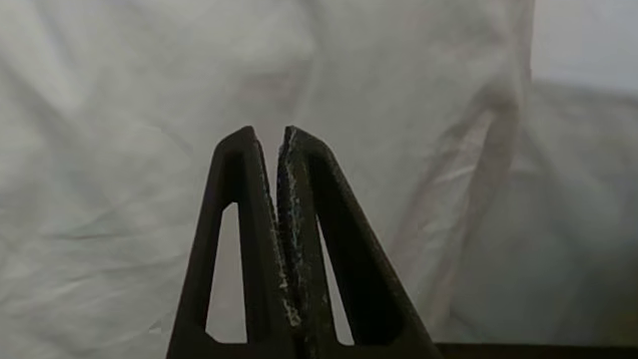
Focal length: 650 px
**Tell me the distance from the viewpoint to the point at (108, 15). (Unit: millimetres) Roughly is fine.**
228 millimetres

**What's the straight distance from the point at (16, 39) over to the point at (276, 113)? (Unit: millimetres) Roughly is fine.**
101 millimetres

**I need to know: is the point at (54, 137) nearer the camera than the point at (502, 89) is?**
Yes

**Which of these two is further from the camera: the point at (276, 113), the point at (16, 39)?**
The point at (276, 113)

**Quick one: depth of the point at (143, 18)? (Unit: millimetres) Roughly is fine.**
232 millimetres

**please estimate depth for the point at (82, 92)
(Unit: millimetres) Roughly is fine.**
226 millimetres

